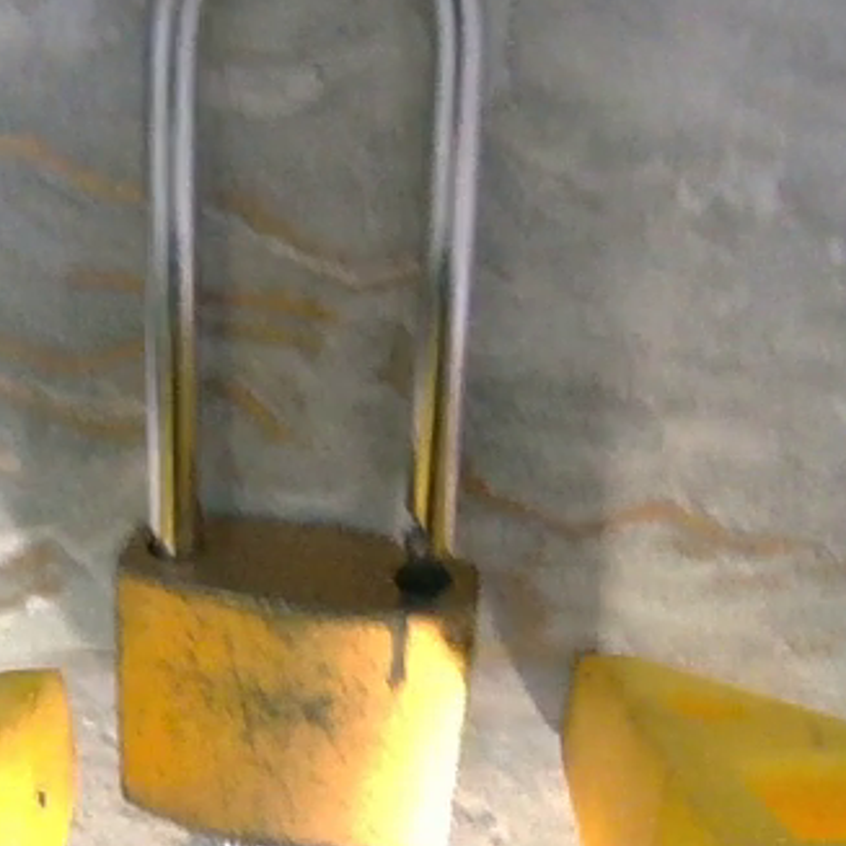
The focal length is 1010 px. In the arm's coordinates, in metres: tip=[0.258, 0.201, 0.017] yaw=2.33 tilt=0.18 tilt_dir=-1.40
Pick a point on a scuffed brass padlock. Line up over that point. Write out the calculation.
Scuffed brass padlock: at (293, 705)
Going straight down, the gripper lands at: (326, 713)
Error right in the picture ≈ -0.001 m
Error up in the picture ≈ 0.009 m
Picture right, in the arm's axes = (cos(yaw), sin(yaw)) = (cos(2.33), sin(2.33)) = (-0.688, 0.725)
Picture up, in the arm's axes = (-sin(yaw), cos(yaw)) = (-0.725, -0.688)
Move = error right × picture right + error up × picture up = -0.001 × (-0.688, 0.725) + 0.009 × (-0.725, -0.688) = (-0.006, -0.007) m
Target = tip + move = (0.258, 0.201) + (-0.006, -0.007) = (0.252, 0.194) m
Distance to move = √((-0.006)² + (-0.007)²) = 0.009 m
Lined up to begin with (within 0.02 m)? 0.009 < 0.02, so yes
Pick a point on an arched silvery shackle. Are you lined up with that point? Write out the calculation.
Arched silvery shackle: at (172, 228)
Going straight down, the gripper lands at: (326, 713)
Error right in the picture ≈ -0.012 m
Error up in the picture ≈ 0.046 m
Picture right, in the arm's axes = (cos(yaw), sin(yaw)) = (cos(2.33), sin(2.33)) = (-0.688, 0.725)
Picture up, in the arm's axes = (-sin(yaw), cos(yaw)) = (-0.725, -0.688)
Move = error right × picture right + error up × picture up = -0.012 × (-0.688, 0.725) + 0.046 × (-0.725, -0.688) = (-0.025, -0.040) m
Target = tip + move = (0.258, 0.201) + (-0.025, -0.040) = (0.233, 0.161) m
Distance to move = √((-0.025)² + (-0.040)²) = 0.047 m
Lined up (within 0.02 m)? 0.047 ≥ 0.02, so no
